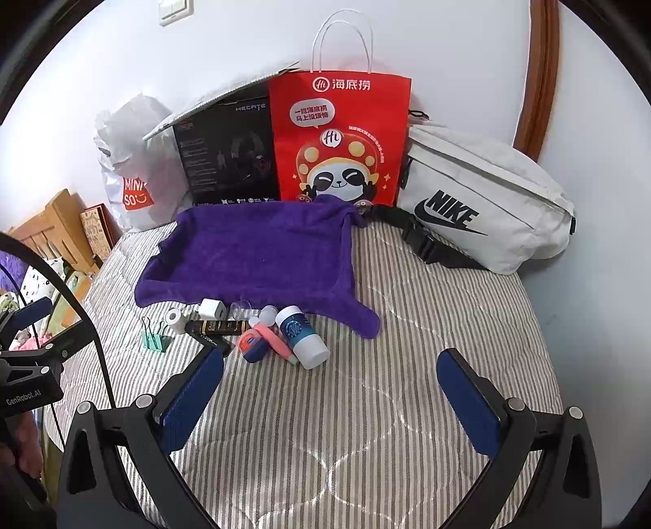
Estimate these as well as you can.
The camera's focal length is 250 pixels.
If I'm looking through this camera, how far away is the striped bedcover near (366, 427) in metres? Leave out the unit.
0.238
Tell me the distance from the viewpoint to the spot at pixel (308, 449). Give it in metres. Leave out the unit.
0.223
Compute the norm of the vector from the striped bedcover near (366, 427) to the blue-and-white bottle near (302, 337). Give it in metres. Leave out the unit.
0.128
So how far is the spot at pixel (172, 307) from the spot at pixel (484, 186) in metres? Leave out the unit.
0.535
